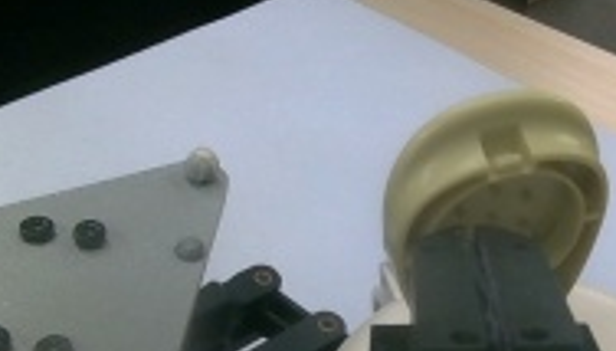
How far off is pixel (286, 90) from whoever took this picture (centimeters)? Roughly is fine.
43 centimeters
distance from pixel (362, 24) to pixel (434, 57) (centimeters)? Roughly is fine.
6 centimeters
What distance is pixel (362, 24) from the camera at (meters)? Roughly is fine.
0.48 meters
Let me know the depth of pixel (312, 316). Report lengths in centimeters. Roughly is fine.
18 centimeters
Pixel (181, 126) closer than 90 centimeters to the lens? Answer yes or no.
Yes
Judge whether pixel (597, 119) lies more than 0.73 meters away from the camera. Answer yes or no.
No
